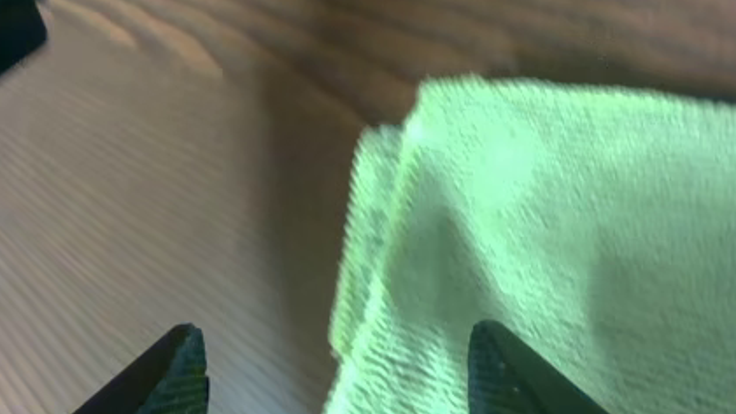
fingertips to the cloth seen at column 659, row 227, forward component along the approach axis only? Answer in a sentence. The approach-axis offset between the TCP and the cloth seen at column 659, row 227 is 2.1 in.
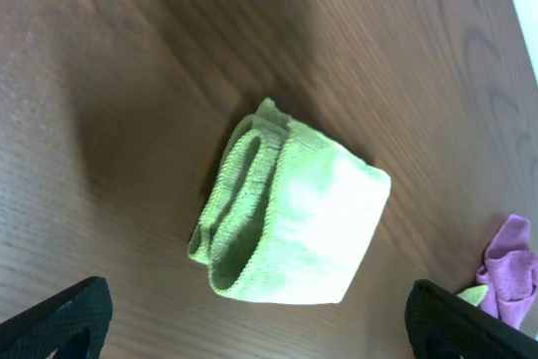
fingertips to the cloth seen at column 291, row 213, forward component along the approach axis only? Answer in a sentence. The approach-axis offset between the TCP and the cloth seen at column 291, row 213 is 3.7 in.
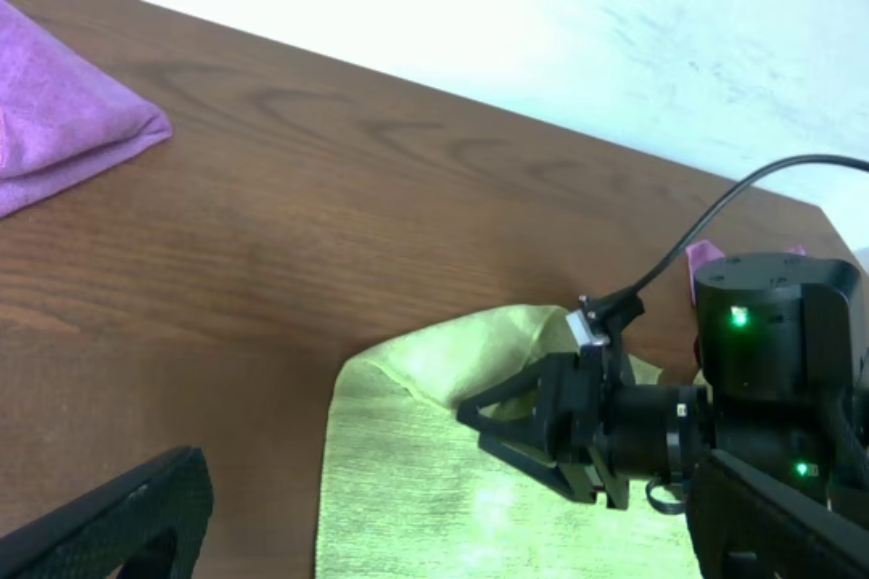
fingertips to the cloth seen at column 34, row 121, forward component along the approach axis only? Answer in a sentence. The approach-axis offset between the TCP and the cloth seen at column 34, row 121 is 9.6 in.
